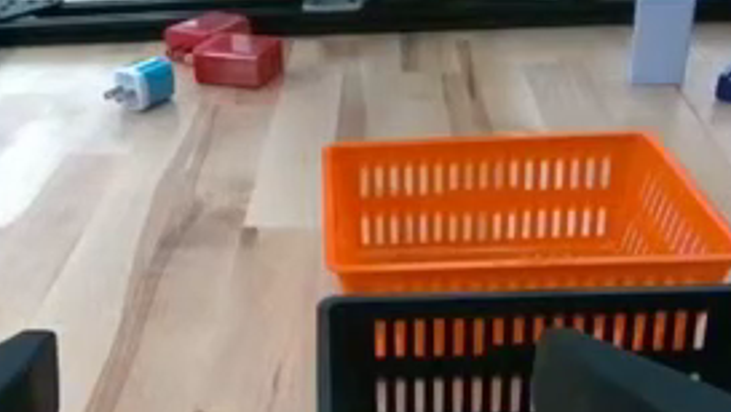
[request] Tell me how far into the scene the point at (303, 127) sits, measured from the camera. In centimetres, please. A rough figure will do. Digits only.
[reply] 58
[request] What's nearer the camera in this picture, the point at (145, 41) or the point at (587, 135)?
[reply] point at (587, 135)
[request] The point at (346, 274) vs the point at (25, 119), which is nearer the lens?
[reply] point at (346, 274)
